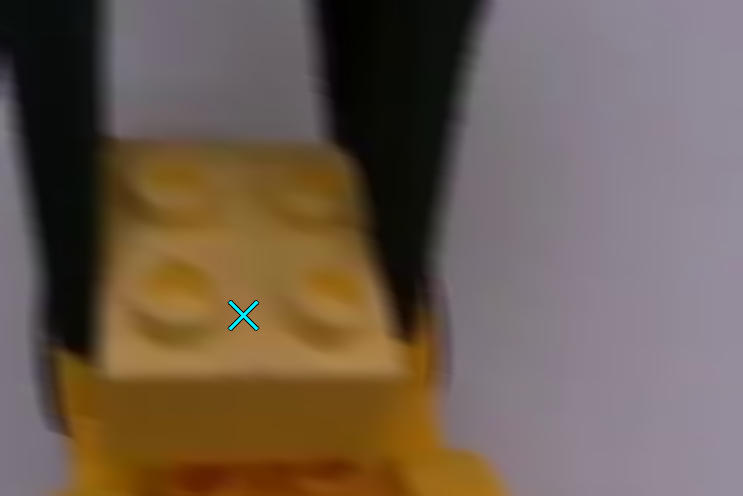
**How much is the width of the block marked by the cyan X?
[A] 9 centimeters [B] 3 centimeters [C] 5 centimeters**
[B] 3 centimeters

